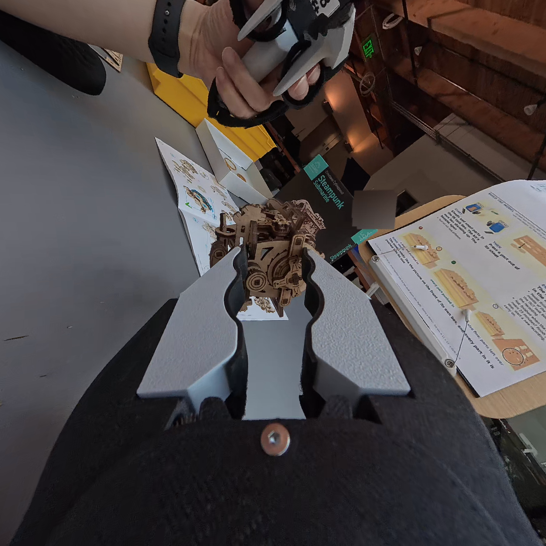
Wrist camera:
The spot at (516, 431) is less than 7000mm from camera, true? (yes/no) yes
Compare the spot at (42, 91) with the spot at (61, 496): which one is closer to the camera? spot at (61, 496)
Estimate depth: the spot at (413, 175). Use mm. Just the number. 4731
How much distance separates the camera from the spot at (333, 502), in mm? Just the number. 42
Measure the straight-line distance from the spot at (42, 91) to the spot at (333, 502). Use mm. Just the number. 367
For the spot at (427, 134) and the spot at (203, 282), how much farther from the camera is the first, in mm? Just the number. 4656
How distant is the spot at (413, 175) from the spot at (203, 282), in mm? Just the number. 5753
